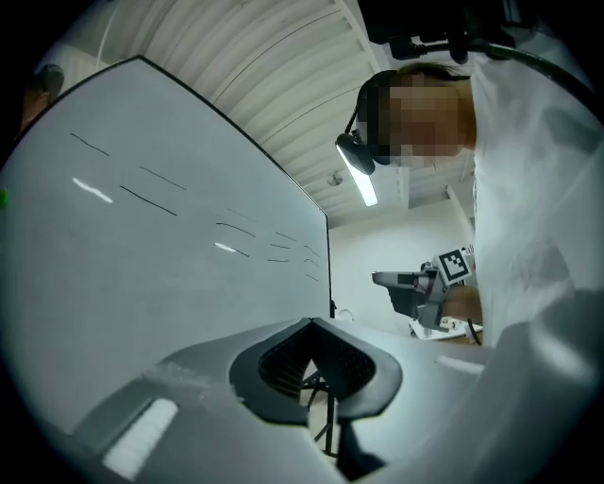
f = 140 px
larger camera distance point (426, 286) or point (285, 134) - point (285, 134)
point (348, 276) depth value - 8 feet
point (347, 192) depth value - 7 feet
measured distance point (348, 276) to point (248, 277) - 8 feet
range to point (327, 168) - 6 feet
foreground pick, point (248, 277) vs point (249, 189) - point (248, 277)
